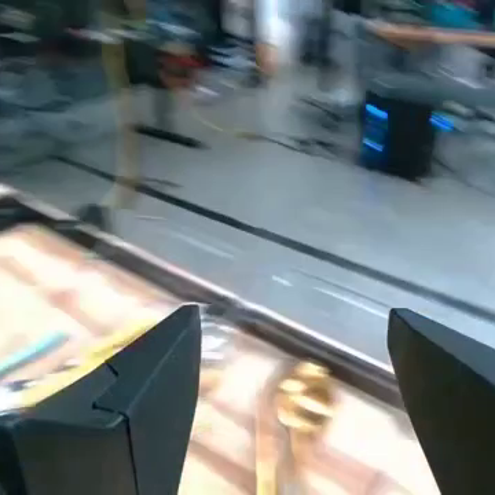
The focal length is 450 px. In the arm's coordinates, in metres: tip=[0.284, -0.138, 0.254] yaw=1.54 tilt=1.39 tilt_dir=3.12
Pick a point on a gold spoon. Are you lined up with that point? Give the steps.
Gold spoon: at (297, 392)
Where the gripper would land if lowered vertically: below the image
Offset right in the image ≈ 0.012 m
Offset up in the image ≈ 0.189 m
Image right, in the arm's axes = (cos(yaw), sin(yaw)) = (cos(1.54), sin(1.54)) = (0.031, 1.000)
Image up, in the arm's axes = (-sin(yaw), cos(yaw)) = (-1.000, 0.031)
Move = offset right * image right + offset up * image up = 0.012 * (0.031, 1.000) + 0.189 * (-1.000, 0.031) = (-0.189, 0.018) m
New position = tip + move = (0.284, -0.138) + (-0.189, 0.018) = (0.095, -0.120) m
Length of the move = sqrt((-0.189)^2 + 0.018^2) = 0.190 m
Lined up (within 0.02 m)? 0.190 >= 0.02, so no
